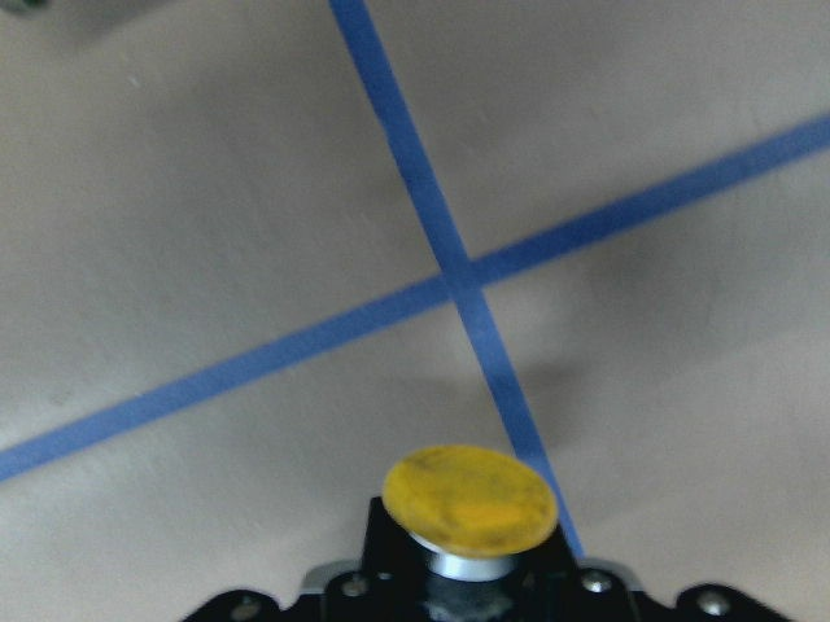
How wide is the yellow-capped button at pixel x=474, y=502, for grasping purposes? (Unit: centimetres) ~3.9 cm
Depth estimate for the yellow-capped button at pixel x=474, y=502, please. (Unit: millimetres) ~134 mm
